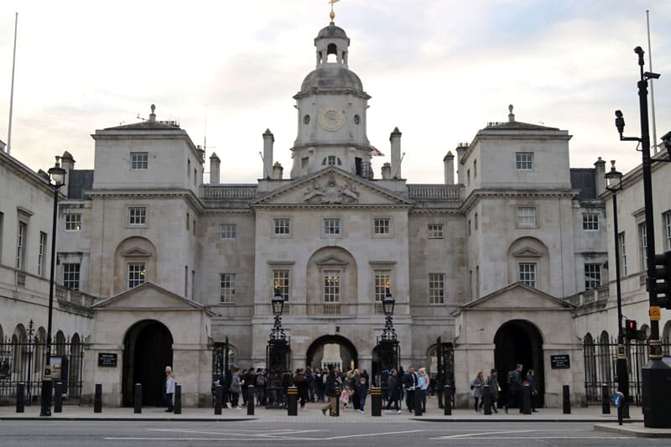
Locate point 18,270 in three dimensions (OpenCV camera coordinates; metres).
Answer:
(-13.09, 1.94, 39.09)

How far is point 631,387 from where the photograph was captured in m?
36.8

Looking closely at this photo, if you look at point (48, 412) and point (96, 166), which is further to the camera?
point (96, 166)

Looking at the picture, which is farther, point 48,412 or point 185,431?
point 48,412

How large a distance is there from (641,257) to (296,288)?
82.0 ft

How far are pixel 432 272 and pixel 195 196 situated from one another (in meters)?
16.0

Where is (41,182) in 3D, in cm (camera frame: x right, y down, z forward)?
(-1299, -182, 4178)

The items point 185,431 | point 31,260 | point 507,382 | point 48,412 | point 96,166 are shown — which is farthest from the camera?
point 96,166

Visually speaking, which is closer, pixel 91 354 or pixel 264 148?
pixel 91 354

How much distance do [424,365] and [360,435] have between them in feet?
129

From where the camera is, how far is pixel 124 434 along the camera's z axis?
20.4 meters

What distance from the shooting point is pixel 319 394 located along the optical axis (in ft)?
148

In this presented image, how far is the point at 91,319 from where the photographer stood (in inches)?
2069

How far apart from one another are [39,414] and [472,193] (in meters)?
34.5

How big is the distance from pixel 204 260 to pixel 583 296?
80.8 ft

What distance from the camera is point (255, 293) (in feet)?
194

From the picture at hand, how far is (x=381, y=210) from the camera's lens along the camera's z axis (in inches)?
2367

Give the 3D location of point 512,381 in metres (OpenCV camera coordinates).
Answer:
(6.10, 5.45, 32.69)

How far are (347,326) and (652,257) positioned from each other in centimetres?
3922

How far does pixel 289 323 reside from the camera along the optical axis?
2296 inches

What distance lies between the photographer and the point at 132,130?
5794cm

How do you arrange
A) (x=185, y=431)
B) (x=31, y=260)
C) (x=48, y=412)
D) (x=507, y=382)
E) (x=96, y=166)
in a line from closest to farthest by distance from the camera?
(x=185, y=431), (x=48, y=412), (x=507, y=382), (x=31, y=260), (x=96, y=166)

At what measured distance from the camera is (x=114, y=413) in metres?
29.7
